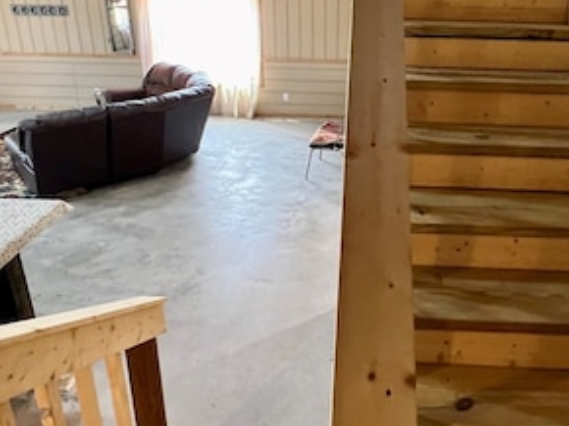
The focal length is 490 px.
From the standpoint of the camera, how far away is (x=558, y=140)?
172 centimetres

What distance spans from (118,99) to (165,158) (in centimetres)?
135

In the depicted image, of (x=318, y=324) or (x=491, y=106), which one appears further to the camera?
(x=318, y=324)

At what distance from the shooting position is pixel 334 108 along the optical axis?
7138mm

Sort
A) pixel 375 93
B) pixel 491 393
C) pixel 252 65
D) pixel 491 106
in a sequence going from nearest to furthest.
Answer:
1. pixel 375 93
2. pixel 491 393
3. pixel 491 106
4. pixel 252 65

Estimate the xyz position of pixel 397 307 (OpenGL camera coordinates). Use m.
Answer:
(0.17, -0.13, -0.71)

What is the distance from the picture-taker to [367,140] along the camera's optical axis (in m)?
0.86

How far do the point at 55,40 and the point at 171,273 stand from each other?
17.9 feet

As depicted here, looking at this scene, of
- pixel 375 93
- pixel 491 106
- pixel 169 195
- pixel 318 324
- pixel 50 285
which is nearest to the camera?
pixel 375 93

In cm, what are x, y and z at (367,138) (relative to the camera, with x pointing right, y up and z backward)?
(16, 14, -86)

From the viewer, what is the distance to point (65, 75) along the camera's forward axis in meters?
7.57

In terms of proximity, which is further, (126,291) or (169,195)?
(169,195)

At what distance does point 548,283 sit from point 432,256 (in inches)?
14.7

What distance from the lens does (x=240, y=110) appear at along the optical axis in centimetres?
728

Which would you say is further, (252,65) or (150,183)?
(252,65)

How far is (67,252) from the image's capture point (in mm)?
3888

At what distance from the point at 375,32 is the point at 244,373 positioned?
2.07m

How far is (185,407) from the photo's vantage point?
8.13ft

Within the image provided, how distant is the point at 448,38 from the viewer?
1.95 m

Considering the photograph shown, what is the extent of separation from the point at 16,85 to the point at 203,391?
690 cm

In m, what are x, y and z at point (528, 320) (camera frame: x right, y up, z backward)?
(0.71, -0.30, -1.38)

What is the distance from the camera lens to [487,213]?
5.26 ft

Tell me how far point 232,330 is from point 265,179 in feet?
7.86
